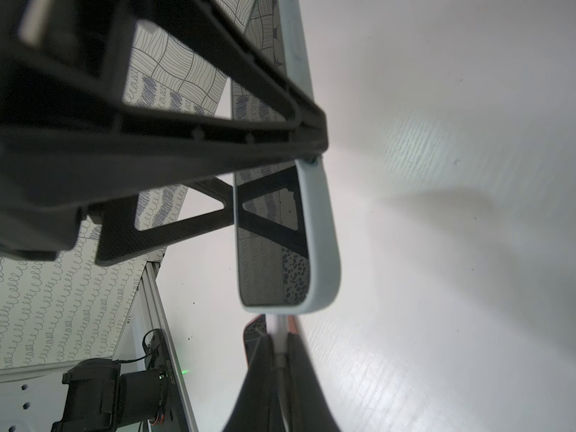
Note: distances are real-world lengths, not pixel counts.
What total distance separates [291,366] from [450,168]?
16.7 cm

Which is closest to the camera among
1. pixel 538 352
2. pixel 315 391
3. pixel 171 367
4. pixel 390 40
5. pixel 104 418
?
pixel 315 391

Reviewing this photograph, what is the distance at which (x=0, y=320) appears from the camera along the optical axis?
1.553 ft

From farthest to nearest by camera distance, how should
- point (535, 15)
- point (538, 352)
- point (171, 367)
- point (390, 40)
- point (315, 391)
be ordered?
point (171, 367)
point (390, 40)
point (535, 15)
point (538, 352)
point (315, 391)

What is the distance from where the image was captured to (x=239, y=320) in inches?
11.80

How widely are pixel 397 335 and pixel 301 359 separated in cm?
12.5

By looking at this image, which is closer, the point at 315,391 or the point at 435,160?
the point at 315,391

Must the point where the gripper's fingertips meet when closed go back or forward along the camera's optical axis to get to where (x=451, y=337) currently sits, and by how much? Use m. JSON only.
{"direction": "forward", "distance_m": 0.059}

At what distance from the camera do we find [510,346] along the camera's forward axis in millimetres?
137

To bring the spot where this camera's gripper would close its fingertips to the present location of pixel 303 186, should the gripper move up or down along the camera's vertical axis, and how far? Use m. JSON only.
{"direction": "up", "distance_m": 0.060}

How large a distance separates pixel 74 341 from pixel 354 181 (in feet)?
2.489

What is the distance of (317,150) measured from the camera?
8.6cm

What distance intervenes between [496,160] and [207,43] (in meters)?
0.179

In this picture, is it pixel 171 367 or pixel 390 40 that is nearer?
pixel 390 40

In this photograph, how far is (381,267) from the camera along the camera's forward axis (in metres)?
0.193

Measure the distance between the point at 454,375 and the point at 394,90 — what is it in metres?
0.205

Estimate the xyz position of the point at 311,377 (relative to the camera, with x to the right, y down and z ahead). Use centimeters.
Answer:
(0.7, 4.4, 7.2)

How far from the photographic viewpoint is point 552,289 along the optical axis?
0.131 meters

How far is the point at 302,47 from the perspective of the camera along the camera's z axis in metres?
0.104

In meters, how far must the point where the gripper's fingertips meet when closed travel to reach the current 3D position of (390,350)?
0.118

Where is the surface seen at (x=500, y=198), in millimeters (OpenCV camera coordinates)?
(129, -10, 153)

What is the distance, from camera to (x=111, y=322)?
24.30 inches

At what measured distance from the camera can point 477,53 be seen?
179 mm

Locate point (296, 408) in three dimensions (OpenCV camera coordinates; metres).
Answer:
(0.002, 0.046, 0.063)

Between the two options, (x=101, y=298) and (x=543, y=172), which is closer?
(x=543, y=172)

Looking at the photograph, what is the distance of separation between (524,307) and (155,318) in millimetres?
559

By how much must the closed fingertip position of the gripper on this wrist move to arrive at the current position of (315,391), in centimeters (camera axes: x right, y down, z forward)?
(1.2, -0.5, -2.8)
